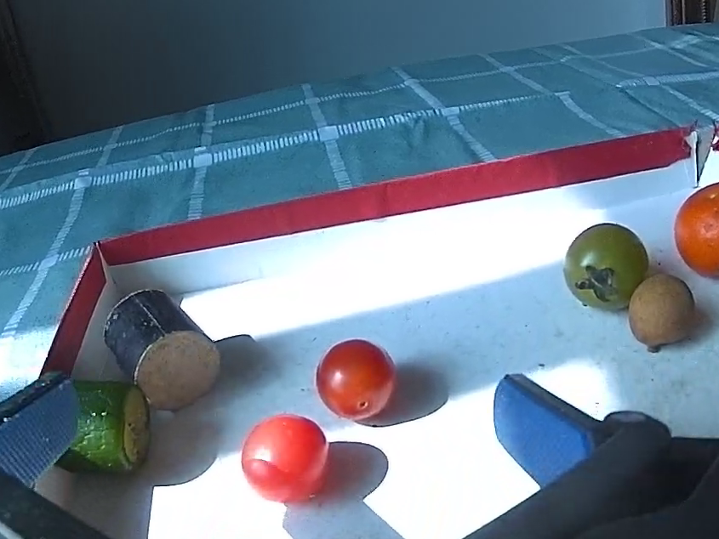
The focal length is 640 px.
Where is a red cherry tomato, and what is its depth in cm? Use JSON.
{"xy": [286, 447], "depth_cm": 17.3}
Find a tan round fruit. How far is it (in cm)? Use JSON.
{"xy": [659, 304], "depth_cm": 19.5}
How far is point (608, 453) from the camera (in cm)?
8.0
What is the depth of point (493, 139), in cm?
40.4
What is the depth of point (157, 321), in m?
0.22
